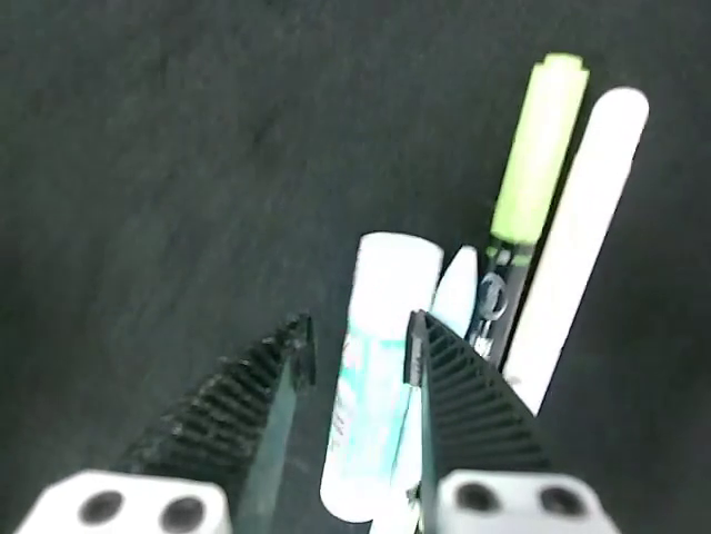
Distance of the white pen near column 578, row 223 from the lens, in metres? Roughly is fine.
0.12 metres
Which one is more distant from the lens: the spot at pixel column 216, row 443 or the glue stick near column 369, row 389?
the glue stick near column 369, row 389
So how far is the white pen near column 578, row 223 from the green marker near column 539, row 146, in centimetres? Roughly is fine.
2 centimetres
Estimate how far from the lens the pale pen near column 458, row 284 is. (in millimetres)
125 millimetres
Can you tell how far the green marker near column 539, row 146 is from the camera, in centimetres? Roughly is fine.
11 centimetres
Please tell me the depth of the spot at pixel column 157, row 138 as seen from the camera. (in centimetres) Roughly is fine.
12 centimetres
